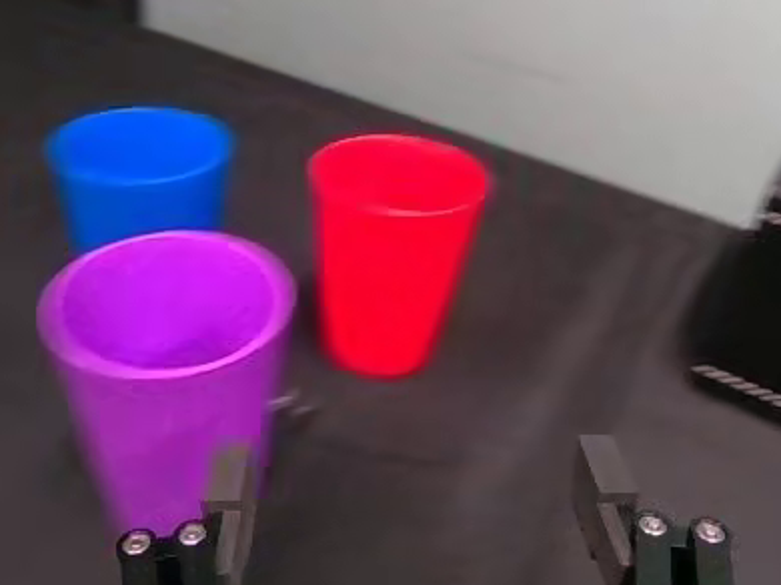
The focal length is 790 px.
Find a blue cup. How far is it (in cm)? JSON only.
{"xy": [101, 151], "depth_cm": 31.5}
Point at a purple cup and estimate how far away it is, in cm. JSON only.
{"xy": [163, 325], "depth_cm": 25.0}
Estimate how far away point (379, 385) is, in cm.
31.4
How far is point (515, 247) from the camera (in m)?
0.416
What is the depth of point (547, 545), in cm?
25.7
